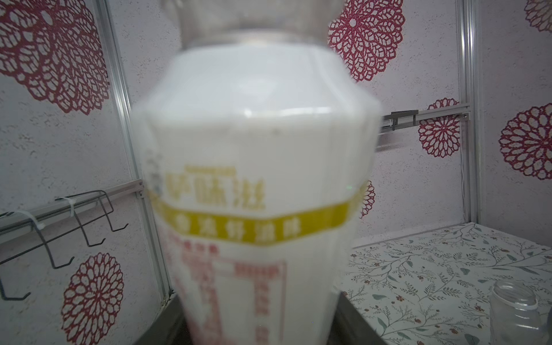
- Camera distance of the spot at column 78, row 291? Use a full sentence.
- The camera sees the spot at column 78, row 291 at a depth of 37.4 cm.
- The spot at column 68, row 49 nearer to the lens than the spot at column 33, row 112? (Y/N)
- N
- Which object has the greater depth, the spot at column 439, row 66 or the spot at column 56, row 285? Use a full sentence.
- Between the spot at column 439, row 66 and the spot at column 56, row 285, the greater distance from the camera belongs to the spot at column 439, row 66.
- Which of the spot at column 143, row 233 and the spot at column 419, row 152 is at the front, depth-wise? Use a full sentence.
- From the camera's viewpoint, the closer of the spot at column 143, row 233 and the spot at column 419, row 152 is the spot at column 143, row 233.
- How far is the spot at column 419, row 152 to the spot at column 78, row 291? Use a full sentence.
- As the crow flies, the spot at column 419, row 152 to the spot at column 78, row 291 is 103.8 cm.
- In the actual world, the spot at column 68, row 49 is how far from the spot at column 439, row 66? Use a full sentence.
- The spot at column 68, row 49 and the spot at column 439, row 66 are 108.4 cm apart.
